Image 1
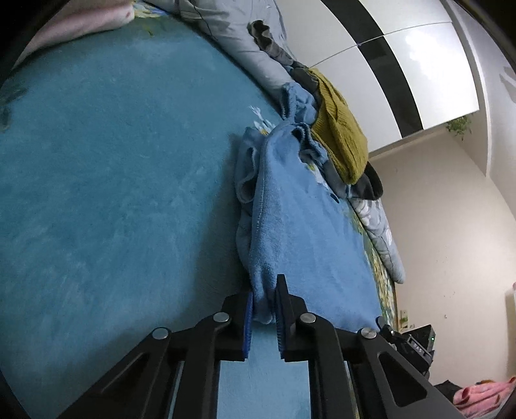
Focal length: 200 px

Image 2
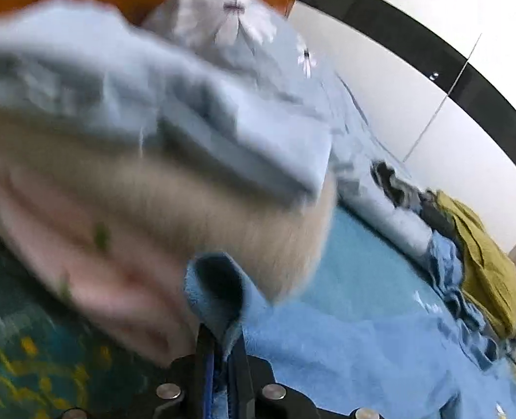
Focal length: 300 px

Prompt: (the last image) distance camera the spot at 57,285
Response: Maybe 11.6 centimetres.

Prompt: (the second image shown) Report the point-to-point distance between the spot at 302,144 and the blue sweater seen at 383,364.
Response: About 22.0 centimetres, straight-line.

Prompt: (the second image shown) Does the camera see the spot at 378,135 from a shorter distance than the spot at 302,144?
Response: no

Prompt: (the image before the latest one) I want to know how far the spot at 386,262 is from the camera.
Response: Close to 76.4 centimetres.

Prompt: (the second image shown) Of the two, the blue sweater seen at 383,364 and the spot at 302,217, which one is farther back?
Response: The blue sweater seen at 383,364 is more distant.

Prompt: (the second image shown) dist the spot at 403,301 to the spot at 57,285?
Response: Estimated: 38.6 centimetres.

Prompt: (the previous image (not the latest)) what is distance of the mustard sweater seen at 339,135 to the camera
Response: 39.0 centimetres from the camera.

